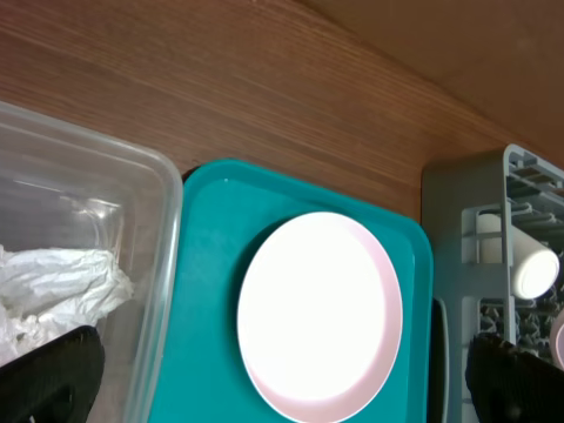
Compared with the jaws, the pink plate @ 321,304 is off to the right.
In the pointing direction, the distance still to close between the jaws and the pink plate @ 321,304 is 0.221 m.
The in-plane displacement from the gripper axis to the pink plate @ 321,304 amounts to 0.033 m to the right and 0.169 m down.
